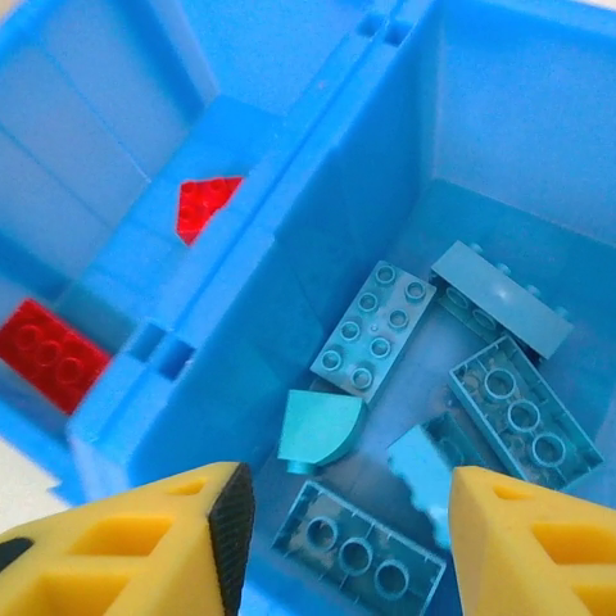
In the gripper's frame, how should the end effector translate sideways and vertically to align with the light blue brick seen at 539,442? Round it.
Right by 3 in and down by 3 in.

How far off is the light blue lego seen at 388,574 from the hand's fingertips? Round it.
Approx. 5 in.

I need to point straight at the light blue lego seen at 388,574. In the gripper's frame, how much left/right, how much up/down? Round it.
Right by 1 in and down by 4 in.

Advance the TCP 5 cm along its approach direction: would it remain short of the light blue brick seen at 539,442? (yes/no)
Yes.

